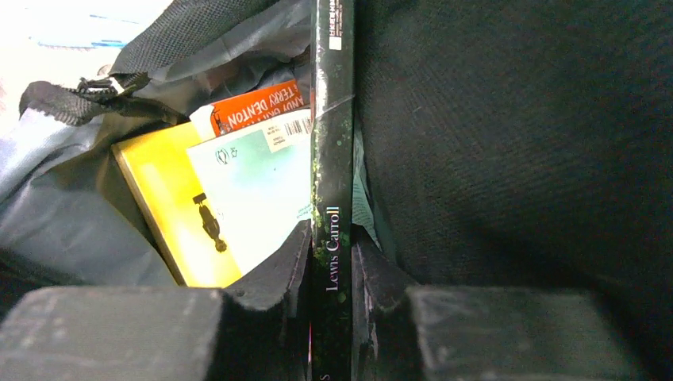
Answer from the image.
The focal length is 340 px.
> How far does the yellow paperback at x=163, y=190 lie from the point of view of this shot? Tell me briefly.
25.8 cm or so.
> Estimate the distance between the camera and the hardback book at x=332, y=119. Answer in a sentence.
Its depth is about 10.5 cm.
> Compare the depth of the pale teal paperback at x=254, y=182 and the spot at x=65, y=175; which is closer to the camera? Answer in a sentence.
The spot at x=65, y=175 is the nearer one.
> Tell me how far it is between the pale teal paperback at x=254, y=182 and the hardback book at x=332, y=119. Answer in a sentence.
I get 16.0 cm.
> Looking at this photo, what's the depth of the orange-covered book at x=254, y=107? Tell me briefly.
Depth: 27.2 cm.
